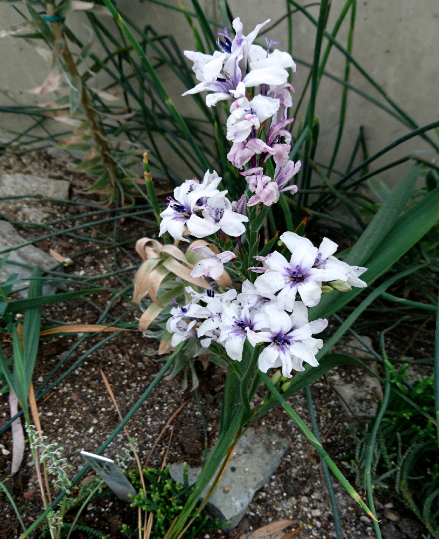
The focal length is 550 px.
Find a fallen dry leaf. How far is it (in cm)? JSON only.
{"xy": [82, 329], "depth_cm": 50.4}
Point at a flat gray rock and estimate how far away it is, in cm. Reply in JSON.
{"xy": [241, 474], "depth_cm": 43.6}
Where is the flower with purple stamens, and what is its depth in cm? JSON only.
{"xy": [235, 66], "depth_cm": 28.9}
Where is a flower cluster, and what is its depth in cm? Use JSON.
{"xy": [213, 215], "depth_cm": 30.8}
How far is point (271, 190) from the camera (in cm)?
29.5
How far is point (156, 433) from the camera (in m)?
0.458
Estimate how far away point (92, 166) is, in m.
0.632
